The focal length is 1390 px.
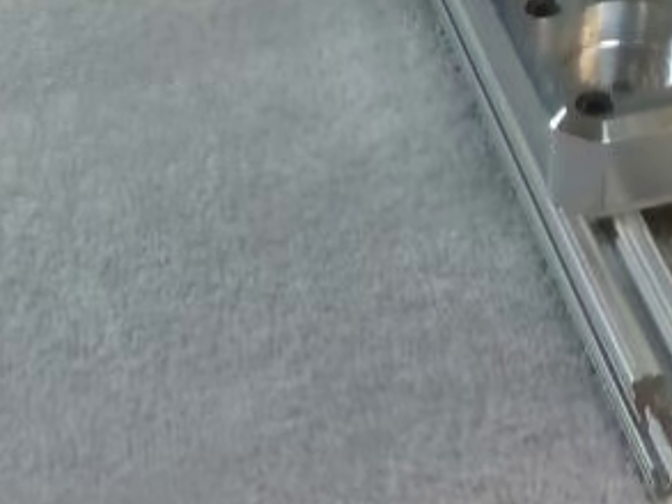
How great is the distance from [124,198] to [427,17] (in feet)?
0.443

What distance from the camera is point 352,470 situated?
1.263 ft

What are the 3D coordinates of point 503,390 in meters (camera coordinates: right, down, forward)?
(0.047, 0.039, 0.399)

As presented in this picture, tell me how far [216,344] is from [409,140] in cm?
10.4

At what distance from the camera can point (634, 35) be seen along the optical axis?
0.415 metres

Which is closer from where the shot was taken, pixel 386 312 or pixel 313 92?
pixel 386 312

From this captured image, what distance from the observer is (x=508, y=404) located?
0.396 meters

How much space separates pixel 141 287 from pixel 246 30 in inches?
5.01

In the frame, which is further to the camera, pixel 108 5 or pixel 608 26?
pixel 108 5

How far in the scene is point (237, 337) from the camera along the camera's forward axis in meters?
0.420

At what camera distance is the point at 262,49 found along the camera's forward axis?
509 millimetres

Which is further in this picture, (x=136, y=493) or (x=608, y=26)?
(x=608, y=26)

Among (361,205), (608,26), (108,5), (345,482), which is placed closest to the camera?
(345,482)

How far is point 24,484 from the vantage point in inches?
15.32

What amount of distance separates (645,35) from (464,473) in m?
0.140

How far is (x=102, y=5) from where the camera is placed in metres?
0.534

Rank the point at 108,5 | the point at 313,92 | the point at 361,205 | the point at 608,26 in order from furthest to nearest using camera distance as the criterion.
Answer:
the point at 108,5 > the point at 313,92 > the point at 361,205 > the point at 608,26

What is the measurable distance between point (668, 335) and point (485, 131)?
0.380 feet

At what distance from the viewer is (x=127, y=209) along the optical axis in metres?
0.460

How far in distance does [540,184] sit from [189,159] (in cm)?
12.4

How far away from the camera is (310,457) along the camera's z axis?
38.9 cm

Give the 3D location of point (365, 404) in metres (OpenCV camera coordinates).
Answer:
(0.008, 0.043, 0.400)

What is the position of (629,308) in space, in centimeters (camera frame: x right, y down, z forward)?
(8.1, 1.5, 38.9)
